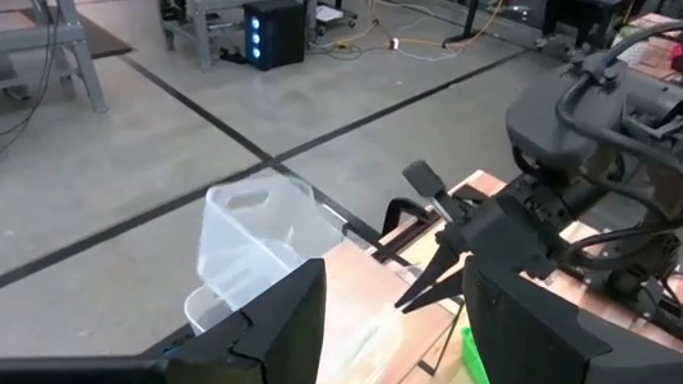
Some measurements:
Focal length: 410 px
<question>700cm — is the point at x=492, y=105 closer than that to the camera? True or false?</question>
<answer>true</answer>
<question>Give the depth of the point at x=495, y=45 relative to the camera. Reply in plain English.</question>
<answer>Somewhere near 489.9cm.</answer>
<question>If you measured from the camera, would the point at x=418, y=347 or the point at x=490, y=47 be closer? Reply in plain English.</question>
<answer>Pretty sure it's the point at x=418, y=347.</answer>
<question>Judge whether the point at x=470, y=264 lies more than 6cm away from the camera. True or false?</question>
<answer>true</answer>
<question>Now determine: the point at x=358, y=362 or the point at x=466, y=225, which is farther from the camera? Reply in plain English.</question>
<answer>It's the point at x=358, y=362.</answer>
